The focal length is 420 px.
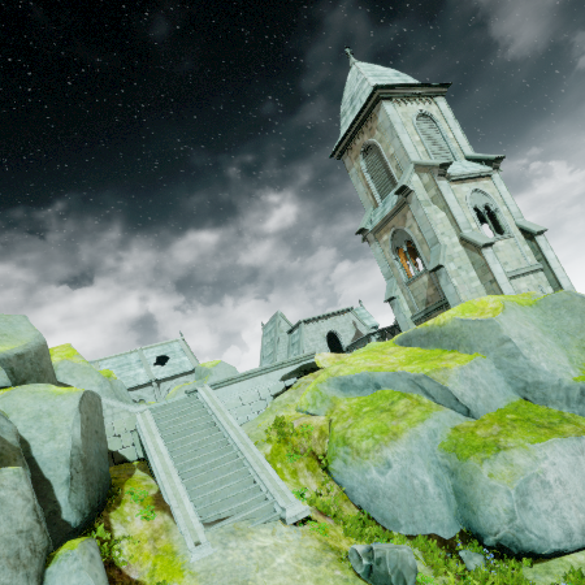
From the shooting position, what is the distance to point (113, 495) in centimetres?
1051

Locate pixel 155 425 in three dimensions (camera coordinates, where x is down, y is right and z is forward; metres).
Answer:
(4.74, -4.86, 13.97)

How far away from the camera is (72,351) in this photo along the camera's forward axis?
77.1 ft

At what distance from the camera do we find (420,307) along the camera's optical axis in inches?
979

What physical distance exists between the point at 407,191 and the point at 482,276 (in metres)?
6.04

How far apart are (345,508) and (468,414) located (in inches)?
192

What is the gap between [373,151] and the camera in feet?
89.0

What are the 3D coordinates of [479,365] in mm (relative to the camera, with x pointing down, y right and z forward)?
(2519, 6147, 14231)

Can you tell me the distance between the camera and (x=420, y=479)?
37.9 feet

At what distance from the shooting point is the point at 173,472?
11.8 m

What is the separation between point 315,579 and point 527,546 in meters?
5.47

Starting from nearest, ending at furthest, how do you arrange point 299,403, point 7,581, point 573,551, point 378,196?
point 7,581 → point 573,551 → point 299,403 → point 378,196

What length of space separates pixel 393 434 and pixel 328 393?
3665mm

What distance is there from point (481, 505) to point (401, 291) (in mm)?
16235

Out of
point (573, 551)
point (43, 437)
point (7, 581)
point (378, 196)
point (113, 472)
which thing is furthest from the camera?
point (378, 196)

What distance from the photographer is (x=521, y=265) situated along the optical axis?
76.0 ft

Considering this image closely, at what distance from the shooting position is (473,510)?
35.8ft

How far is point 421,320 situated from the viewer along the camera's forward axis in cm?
2478

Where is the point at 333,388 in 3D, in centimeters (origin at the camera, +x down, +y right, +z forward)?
(369, 151, 1572)

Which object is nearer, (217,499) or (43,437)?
(43,437)

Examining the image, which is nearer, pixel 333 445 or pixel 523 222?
pixel 333 445

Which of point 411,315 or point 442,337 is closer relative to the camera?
point 442,337

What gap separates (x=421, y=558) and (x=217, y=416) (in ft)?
24.9
